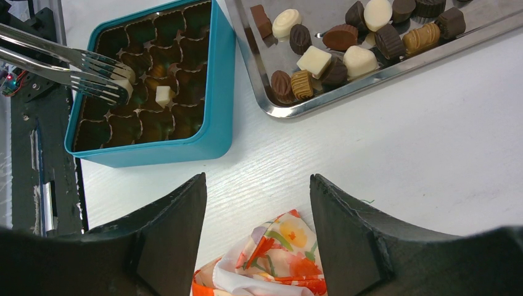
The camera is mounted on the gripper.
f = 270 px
Would shifting the gripper to the left, as the camera sees it, shrink its sideways misalignment with the white chocolate @ (126, 83)? -> yes
To close up the packing gap between the gripper and the white chocolate @ (126, 83), which direction should the white chocolate @ (126, 83) be pushed, as seen from the camera, left or right? -> right
